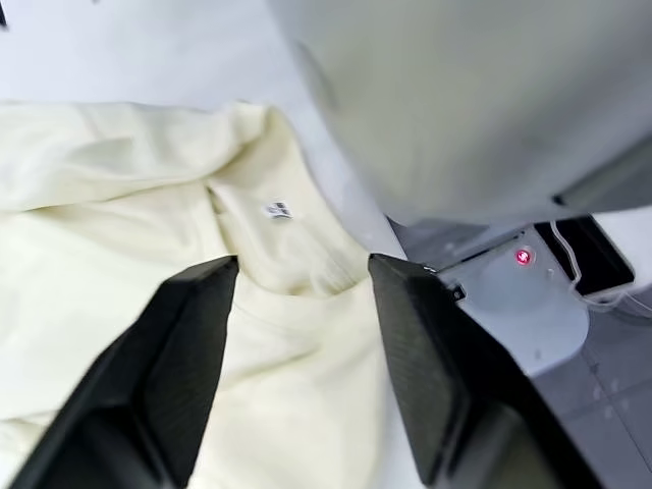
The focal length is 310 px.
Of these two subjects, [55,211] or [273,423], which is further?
[55,211]

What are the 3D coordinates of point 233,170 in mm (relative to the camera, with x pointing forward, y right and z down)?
(212, -63, -61)

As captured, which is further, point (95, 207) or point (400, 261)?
point (95, 207)

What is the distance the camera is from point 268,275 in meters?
0.179

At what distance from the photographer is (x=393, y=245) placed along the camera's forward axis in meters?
0.178

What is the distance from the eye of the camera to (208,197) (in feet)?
0.683

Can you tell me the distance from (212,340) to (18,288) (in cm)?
23.4

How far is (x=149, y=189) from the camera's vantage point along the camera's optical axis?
218 mm

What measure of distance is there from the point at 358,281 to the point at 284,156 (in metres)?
0.100

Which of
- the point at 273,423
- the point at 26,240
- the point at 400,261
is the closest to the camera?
the point at 400,261

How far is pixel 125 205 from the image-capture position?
8.50 inches

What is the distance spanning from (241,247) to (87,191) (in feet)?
0.426

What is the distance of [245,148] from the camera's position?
8.41 inches

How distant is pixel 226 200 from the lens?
7.95 inches

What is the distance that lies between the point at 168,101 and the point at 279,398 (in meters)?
0.248

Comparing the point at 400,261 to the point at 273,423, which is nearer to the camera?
the point at 400,261

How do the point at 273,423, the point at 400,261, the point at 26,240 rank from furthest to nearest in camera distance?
the point at 26,240 → the point at 273,423 → the point at 400,261

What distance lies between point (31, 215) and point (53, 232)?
0.096 ft

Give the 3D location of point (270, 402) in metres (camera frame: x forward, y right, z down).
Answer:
(0.165, -0.029, 0.077)

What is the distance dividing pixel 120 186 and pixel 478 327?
241 mm

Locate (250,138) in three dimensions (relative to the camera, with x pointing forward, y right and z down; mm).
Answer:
(211, -51, -83)

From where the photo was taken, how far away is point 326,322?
168 mm

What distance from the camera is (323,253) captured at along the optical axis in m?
0.178
